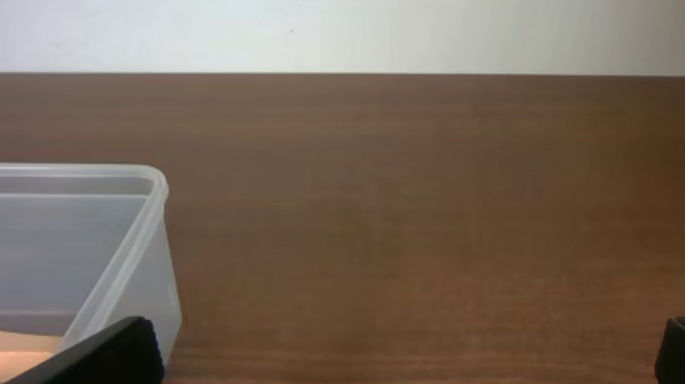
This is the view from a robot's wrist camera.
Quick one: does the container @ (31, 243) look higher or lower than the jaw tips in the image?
Higher
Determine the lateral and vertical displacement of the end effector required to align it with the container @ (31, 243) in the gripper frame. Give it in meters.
Left 0.203m / down 0.090m
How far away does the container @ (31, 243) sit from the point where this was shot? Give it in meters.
0.280m
